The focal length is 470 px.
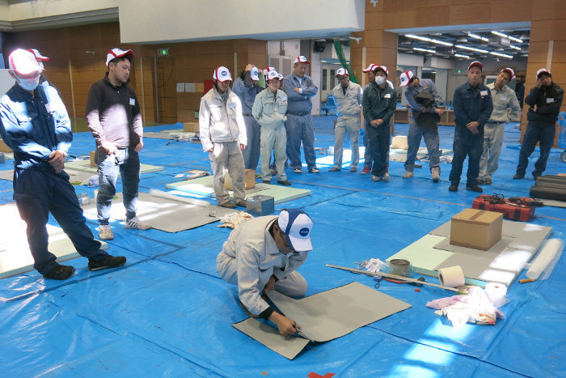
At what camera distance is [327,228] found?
491 centimetres

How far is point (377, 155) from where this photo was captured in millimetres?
7070

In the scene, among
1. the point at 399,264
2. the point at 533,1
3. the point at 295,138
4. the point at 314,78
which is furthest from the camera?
the point at 314,78

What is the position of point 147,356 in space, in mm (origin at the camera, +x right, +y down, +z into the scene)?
(-757, 936, 2629)

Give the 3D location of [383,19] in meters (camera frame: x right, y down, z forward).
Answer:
(2.61, -4.38, 12.19)

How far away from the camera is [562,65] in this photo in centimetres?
1034

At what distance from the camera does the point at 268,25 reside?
12734mm

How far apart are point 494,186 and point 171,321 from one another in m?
5.46

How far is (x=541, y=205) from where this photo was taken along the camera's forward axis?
5504mm

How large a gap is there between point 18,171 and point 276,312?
211 cm

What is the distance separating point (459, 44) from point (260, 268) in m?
21.7

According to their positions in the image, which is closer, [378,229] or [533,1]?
[378,229]

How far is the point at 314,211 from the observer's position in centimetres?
557

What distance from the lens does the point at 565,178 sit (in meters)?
6.07

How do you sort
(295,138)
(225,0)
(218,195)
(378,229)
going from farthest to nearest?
1. (225,0)
2. (295,138)
3. (218,195)
4. (378,229)

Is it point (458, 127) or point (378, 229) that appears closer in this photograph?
point (378, 229)

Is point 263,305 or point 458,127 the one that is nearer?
point 263,305

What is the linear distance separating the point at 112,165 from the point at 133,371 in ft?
7.83

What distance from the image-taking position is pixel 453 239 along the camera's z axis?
4320 mm

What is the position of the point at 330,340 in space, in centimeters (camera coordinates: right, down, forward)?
(28, 89, 276)

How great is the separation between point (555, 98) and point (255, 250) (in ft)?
19.5

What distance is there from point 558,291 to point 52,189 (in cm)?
377

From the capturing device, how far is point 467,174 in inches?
256
